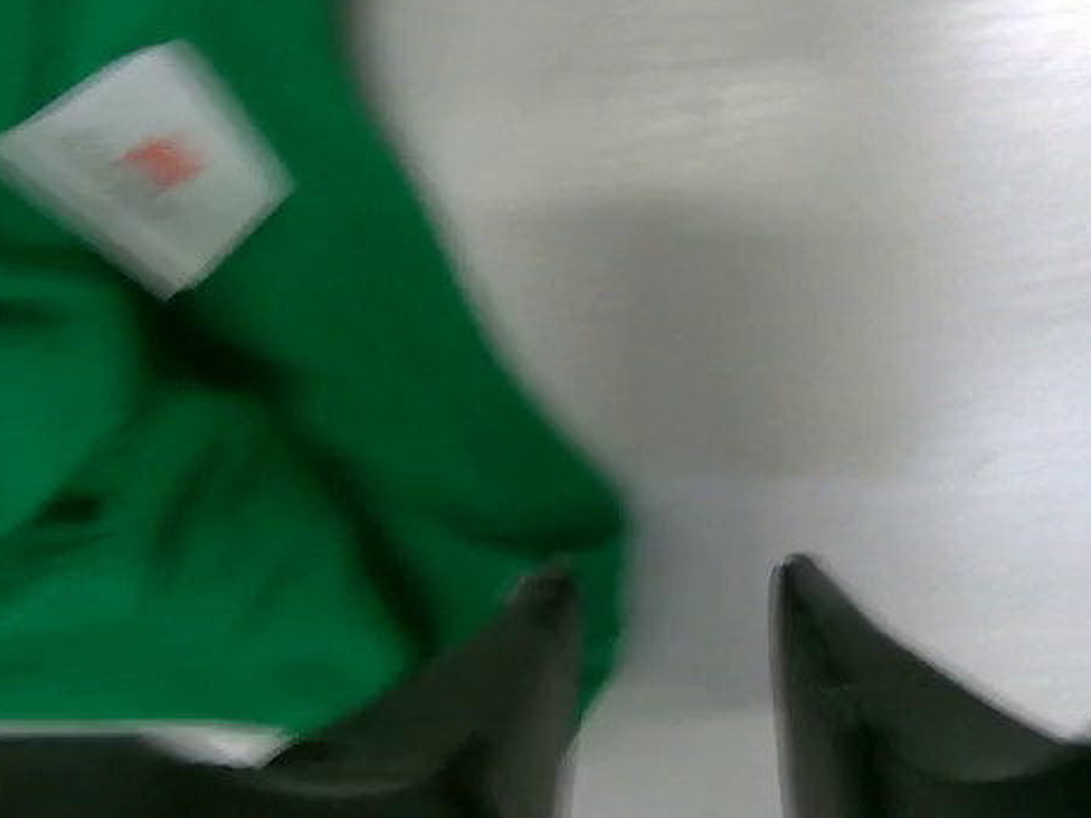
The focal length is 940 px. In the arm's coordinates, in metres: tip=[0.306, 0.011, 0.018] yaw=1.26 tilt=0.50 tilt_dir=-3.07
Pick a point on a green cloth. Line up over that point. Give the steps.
Green cloth: at (228, 501)
Going straight down, the gripper lands at: (702, 493)
Offset right in the image: about -0.089 m
Offset up in the image: about -0.001 m
Image right, in the arm's axes = (cos(yaw), sin(yaw)) = (cos(1.26), sin(1.26)) = (0.306, 0.952)
Image up, in the arm's axes = (-sin(yaw), cos(yaw)) = (-0.952, 0.306)
Move = offset right * image right + offset up * image up = -0.089 * (0.306, 0.952) + (-0.001) * (-0.952, 0.306) = (-0.026, -0.085) m
New position = tip + move = (0.306, 0.011) + (-0.026, -0.085) = (0.280, -0.074) m
Length of the move = sqrt((-0.026)^2 + (-0.085)^2) = 0.089 m
Lined up to begin with (within 0.02 m)? 0.089 >= 0.02, so no
